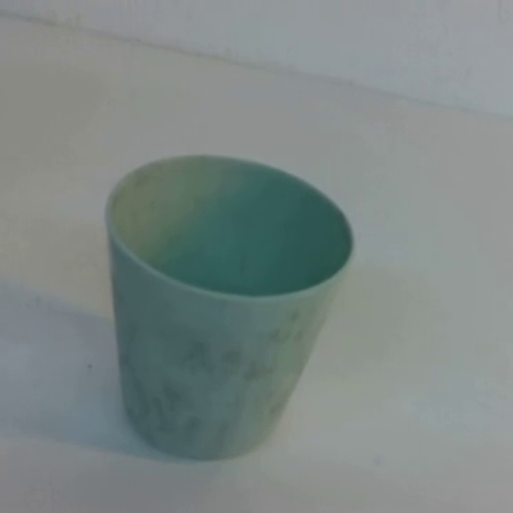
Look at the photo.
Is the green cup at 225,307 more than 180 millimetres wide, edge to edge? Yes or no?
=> no
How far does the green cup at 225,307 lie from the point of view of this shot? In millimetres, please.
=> 241
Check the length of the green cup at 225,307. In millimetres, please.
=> 106
